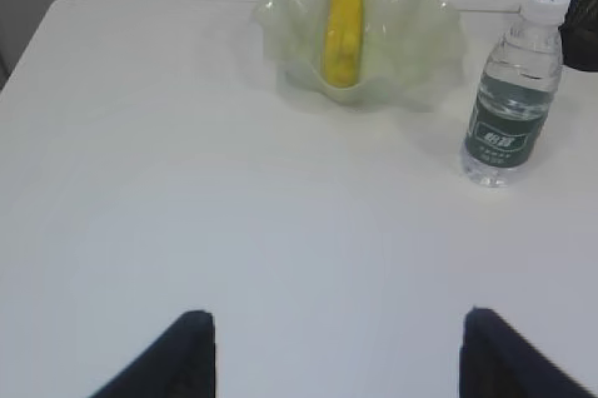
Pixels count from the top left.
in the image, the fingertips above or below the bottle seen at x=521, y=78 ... Below
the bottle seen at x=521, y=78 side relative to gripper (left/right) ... Right
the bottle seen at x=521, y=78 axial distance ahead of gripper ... 370 millimetres
